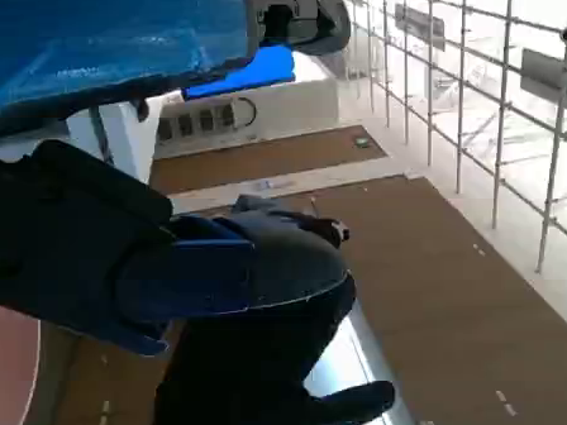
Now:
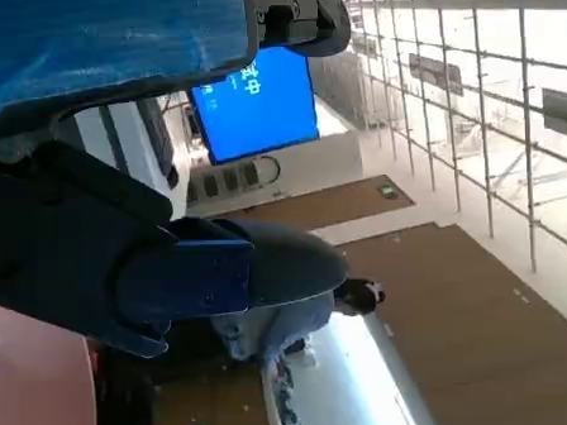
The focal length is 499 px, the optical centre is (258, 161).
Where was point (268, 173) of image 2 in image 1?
[245, 116]
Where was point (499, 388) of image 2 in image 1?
[448, 333]
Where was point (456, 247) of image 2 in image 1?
[423, 200]
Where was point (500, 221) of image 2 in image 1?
[467, 178]
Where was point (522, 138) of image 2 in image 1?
[497, 97]
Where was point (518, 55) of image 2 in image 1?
[503, 12]
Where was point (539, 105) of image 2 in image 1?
[518, 65]
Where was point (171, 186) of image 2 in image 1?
[141, 119]
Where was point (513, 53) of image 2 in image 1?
[498, 10]
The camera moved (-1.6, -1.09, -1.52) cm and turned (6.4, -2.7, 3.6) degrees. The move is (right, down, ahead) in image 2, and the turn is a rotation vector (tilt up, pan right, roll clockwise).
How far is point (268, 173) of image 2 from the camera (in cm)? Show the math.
Same point in image 1: (245, 116)
Lens distortion: small
Corrected for the turn = (245, 116) rotated by (-6.4, 2.7, -3.6) degrees = (267, 172)
Disparity in x = 267 − 268 = -1 px, too small to triangulate
Depth ≈ 534.7 cm
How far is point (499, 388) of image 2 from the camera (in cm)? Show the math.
Same point in image 1: (448, 333)
Lens distortion: small
Corrected for the turn = (448, 333) rotated by (-6.4, 2.7, -3.6) degrees = (498, 388)
Disparity in x = 498 − 499 = -1 px, too small to triangulate
Depth ≈ 226.9 cm
